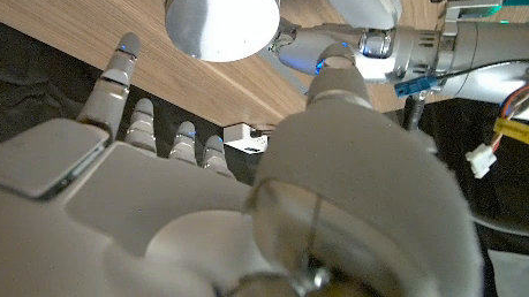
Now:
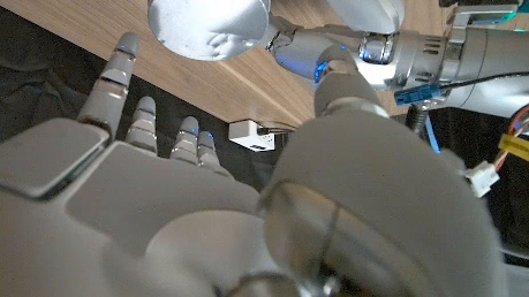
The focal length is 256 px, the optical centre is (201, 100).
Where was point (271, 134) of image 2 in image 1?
[264, 136]
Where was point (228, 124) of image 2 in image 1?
[222, 128]
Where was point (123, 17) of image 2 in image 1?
[122, 31]
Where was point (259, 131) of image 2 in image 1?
[253, 134]
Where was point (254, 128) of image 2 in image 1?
[247, 131]
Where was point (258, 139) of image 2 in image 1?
[252, 142]
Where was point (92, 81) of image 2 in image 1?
[92, 88]
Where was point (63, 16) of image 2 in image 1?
[63, 31]
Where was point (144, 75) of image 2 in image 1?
[141, 84]
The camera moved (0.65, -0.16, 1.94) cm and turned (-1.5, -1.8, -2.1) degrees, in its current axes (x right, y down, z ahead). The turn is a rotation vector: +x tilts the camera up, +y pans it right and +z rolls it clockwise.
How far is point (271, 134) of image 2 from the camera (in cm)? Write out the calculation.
Same point in image 1: (264, 136)
Lens distortion: small
Corrected for the turn = (264, 136) rotated by (1.5, 1.8, 2.1) degrees = (271, 132)
Shift in y = 132 − 134 = -2 px, too small to triangulate
Depth by eye ≈ 71.1 cm
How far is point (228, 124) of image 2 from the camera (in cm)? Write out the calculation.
Same point in image 1: (222, 128)
Lens distortion: small
Corrected for the turn = (222, 128) rotated by (1.5, 1.8, 2.1) degrees = (229, 122)
Shift in y = 122 − 124 = -2 px, too small to triangulate
Depth by eye ≈ 68.3 cm
